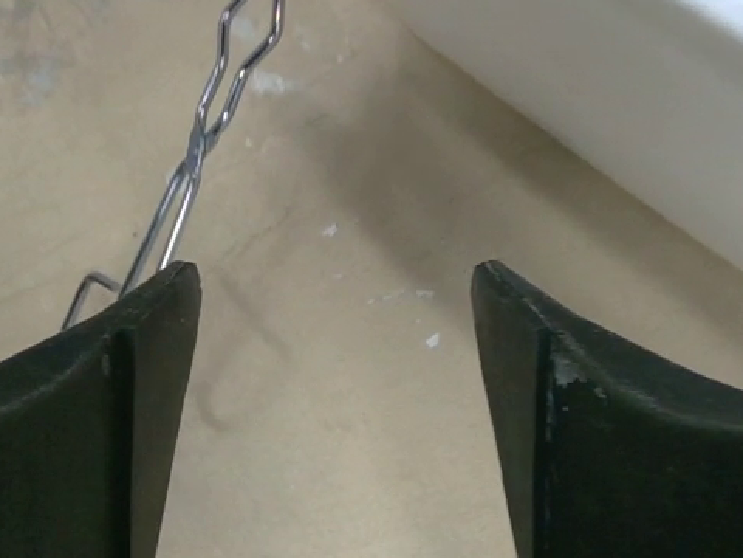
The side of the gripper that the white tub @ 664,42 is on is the right.
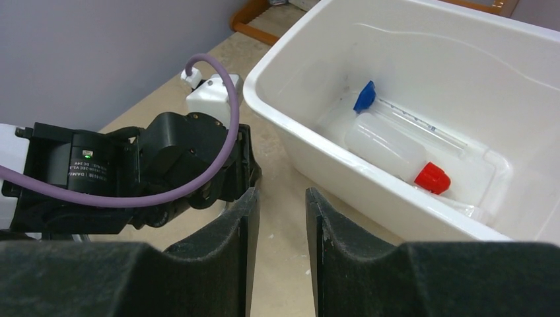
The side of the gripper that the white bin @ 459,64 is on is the right.
